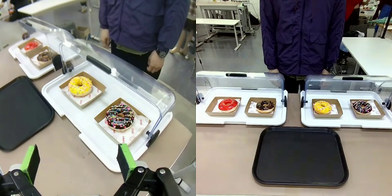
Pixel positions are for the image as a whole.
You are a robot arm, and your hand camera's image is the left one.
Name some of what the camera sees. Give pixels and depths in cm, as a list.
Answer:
- black tray (17, 110): 54.5 cm

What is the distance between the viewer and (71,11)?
2826 millimetres

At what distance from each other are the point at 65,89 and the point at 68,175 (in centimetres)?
33.0

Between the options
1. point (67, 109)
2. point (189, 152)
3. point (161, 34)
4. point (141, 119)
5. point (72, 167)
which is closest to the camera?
point (72, 167)

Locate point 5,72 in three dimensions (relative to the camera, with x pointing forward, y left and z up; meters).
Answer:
(0.706, 0.511, 0.148)

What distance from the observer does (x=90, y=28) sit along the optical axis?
2337 mm

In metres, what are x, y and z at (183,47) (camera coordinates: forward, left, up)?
(2.081, -1.435, 0.843)

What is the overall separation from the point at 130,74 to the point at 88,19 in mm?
2485

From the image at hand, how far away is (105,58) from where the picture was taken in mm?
415

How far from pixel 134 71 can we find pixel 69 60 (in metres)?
0.316

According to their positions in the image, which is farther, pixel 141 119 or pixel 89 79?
pixel 89 79

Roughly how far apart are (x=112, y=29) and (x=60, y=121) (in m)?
0.547

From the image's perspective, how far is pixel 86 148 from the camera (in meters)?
0.449

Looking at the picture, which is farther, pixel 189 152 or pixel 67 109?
pixel 189 152

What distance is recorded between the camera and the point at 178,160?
1141 mm

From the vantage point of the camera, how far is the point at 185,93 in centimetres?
159.7

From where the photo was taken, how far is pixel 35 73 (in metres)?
0.665

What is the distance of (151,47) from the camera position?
70.8 centimetres
